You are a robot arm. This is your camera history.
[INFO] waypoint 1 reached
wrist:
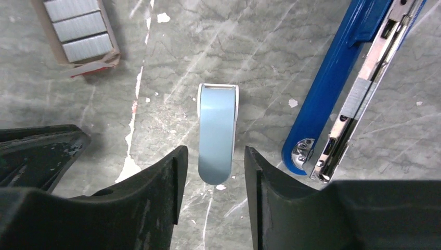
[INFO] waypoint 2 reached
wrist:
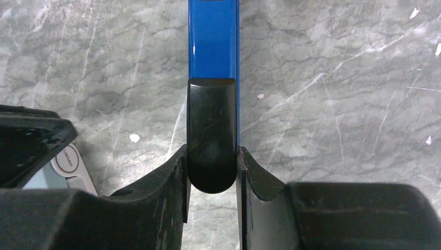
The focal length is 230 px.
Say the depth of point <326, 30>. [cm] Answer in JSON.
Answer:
{"value_cm": 15.4}
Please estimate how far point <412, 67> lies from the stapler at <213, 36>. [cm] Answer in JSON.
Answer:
{"value_cm": 14.7}
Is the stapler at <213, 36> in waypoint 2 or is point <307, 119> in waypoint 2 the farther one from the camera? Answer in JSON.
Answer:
{"value": "point <307, 119> in waypoint 2"}
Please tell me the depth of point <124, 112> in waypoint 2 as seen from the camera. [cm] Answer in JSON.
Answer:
{"value_cm": 16.4}
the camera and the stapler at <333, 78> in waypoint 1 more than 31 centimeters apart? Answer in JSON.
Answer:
{"value": false}
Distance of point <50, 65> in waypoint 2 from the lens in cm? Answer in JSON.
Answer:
{"value_cm": 15.7}
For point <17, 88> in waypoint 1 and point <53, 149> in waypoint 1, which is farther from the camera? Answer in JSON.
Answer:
{"value": "point <17, 88> in waypoint 1"}
